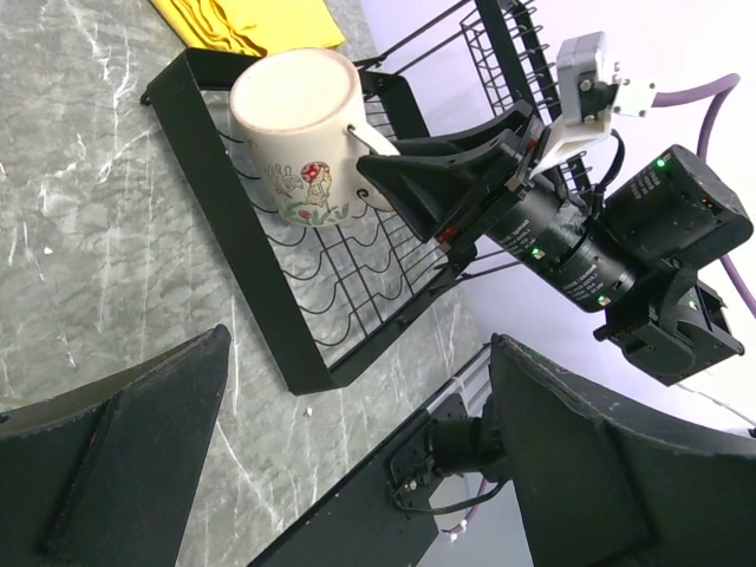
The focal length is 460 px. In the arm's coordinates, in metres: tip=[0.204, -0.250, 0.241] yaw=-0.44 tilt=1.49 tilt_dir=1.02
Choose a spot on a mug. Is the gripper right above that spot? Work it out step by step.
Mug: pixel (298, 106)
Going straight down, the gripper lands at: (57, 435)
Error right in the picture: about 0.034 m
Error up in the picture: about 0.229 m
Picture right, in the arm's axes = (cos(yaw), sin(yaw)) = (cos(-0.44), sin(-0.44)) = (0.905, -0.426)
Picture up, in the arm's axes = (-sin(yaw), cos(yaw)) = (0.426, 0.905)
Move = error right * picture right + error up * picture up = 0.034 * (0.905, -0.426) + 0.229 * (0.426, 0.905) = (0.128, 0.193) m
Goal = tip + move = (0.204, -0.250) + (0.128, 0.193) = (0.332, -0.057) m
Distance to move = sqrt(0.128^2 + 0.193^2) = 0.232 m
Lined up (within 0.02 m)? 0.232 >= 0.02, so no
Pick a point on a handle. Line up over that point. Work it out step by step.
Handle: pixel (376, 142)
Going straight down, the gripper lands at: (57, 435)
Error right in the picture: about 0.081 m
Error up in the picture: about 0.208 m
Picture right, in the arm's axes = (cos(yaw), sin(yaw)) = (cos(-0.44), sin(-0.44)) = (0.905, -0.426)
Picture up, in the arm's axes = (-sin(yaw), cos(yaw)) = (0.426, 0.905)
Move = error right * picture right + error up * picture up = 0.081 * (0.905, -0.426) + 0.208 * (0.426, 0.905) = (0.162, 0.154) m
Goal = tip + move = (0.204, -0.250) + (0.162, 0.154) = (0.366, -0.096) m
Distance to move = sqrt(0.162^2 + 0.154^2) = 0.224 m
Lined up to begin with (within 0.02 m)? 0.224 >= 0.02, so no
